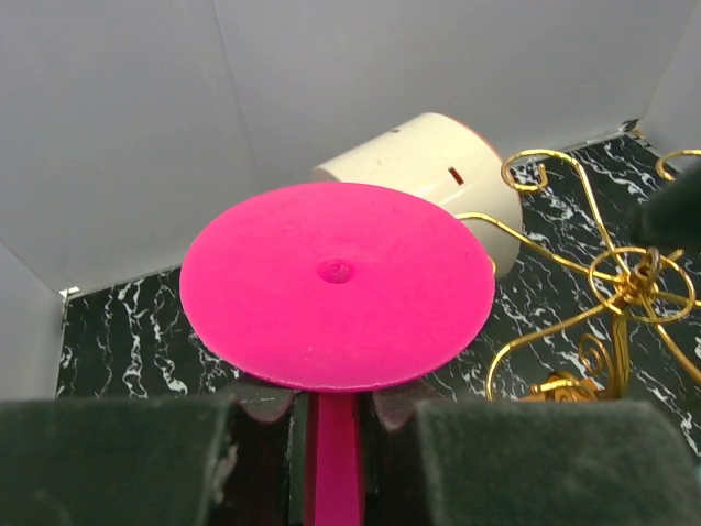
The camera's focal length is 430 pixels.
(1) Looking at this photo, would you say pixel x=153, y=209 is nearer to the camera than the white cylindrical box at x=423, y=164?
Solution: no
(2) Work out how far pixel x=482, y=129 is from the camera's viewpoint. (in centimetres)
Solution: 79.2 centimetres
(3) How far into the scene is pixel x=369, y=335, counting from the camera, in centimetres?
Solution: 9.3 centimetres
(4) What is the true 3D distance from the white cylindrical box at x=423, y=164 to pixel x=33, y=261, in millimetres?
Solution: 643 millimetres
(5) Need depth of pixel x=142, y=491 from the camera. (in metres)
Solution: 0.029 metres
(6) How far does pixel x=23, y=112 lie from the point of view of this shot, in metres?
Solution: 0.536 metres
